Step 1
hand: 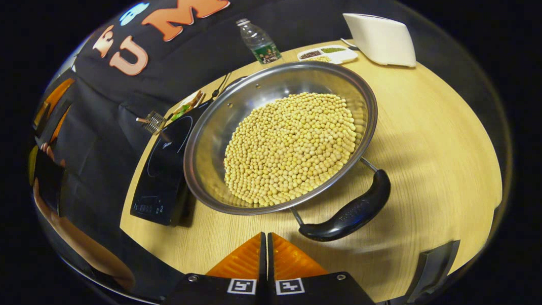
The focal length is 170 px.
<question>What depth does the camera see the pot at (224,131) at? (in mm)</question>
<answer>267 mm</answer>
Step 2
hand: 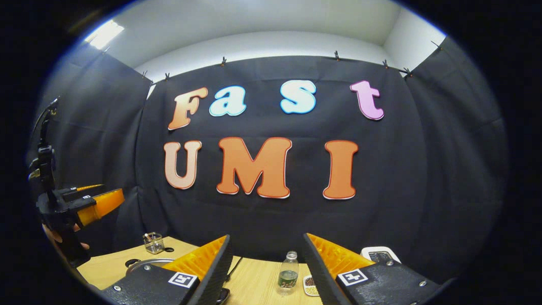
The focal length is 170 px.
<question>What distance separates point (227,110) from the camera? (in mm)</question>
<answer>722 mm</answer>
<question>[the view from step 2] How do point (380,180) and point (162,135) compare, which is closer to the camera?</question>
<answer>point (380,180)</answer>
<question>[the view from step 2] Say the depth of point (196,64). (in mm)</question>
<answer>847 mm</answer>
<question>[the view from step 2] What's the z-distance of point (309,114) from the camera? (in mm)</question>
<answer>646 mm</answer>
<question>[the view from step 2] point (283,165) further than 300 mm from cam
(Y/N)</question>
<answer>Y</answer>
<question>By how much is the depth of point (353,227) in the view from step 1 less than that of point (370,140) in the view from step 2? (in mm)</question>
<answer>492 mm</answer>
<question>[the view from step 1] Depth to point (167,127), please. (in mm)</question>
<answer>407 mm</answer>
